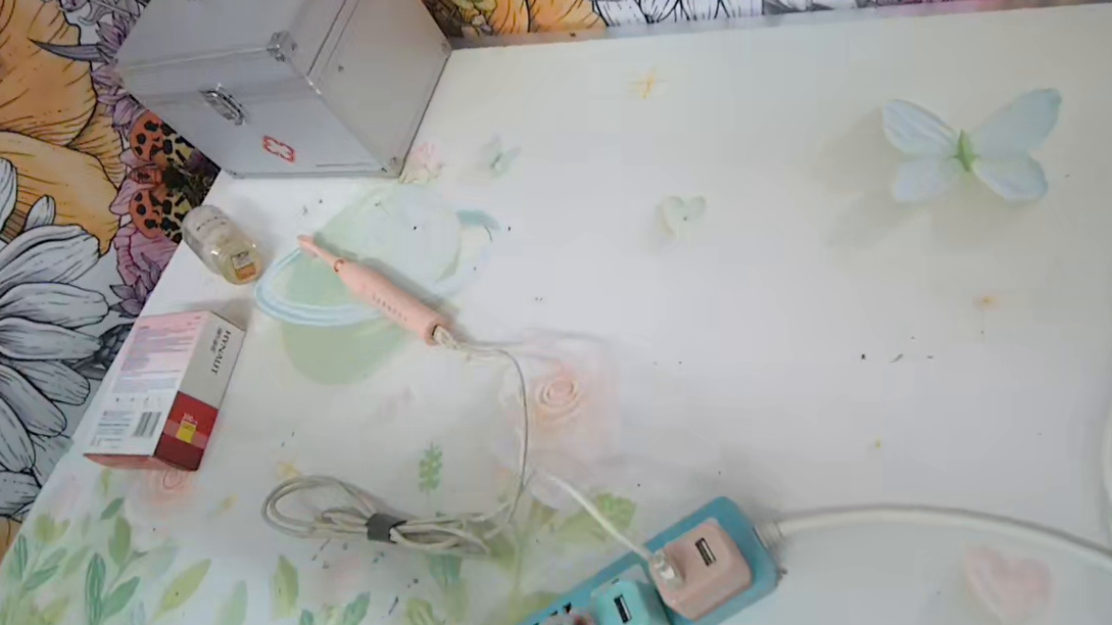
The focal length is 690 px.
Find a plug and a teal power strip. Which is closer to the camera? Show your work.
Plug: at (707, 579), depth ~ 33.0 cm
Teal power strip: at (762, 558), depth ~ 37.1 cm
Compare the depths: 33.0 < 37.1
Closer to the camera: plug
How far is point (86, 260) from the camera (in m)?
0.755
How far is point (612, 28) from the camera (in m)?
0.663
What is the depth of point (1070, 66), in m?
0.447
